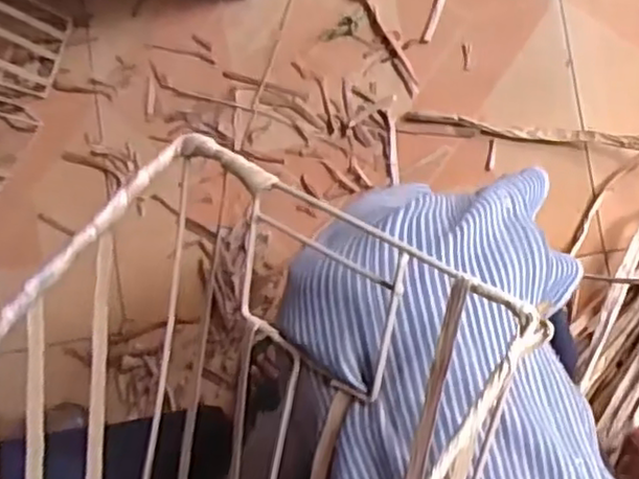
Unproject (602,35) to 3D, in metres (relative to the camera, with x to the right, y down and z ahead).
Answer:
(0.319, -0.232, 0.718)

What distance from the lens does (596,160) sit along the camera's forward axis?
71.1 cm

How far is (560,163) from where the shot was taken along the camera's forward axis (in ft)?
2.390

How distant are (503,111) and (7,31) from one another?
0.610 meters

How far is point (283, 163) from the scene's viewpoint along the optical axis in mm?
852

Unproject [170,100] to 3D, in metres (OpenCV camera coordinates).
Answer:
(-0.168, -0.171, 0.915)

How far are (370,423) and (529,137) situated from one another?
52.9 centimetres

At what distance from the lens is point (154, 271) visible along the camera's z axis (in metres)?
0.918

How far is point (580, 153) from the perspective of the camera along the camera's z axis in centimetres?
71.8

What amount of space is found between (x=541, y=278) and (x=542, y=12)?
0.519m

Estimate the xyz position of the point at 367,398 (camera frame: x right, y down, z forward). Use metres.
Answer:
(0.023, 0.069, 0.300)

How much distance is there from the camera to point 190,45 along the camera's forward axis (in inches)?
36.08

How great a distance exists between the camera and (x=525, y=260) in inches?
13.03

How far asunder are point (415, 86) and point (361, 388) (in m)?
0.557

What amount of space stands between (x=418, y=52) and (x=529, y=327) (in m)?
0.612

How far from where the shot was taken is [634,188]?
2.283 feet

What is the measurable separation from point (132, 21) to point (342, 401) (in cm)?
76.4

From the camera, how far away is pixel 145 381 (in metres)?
0.920
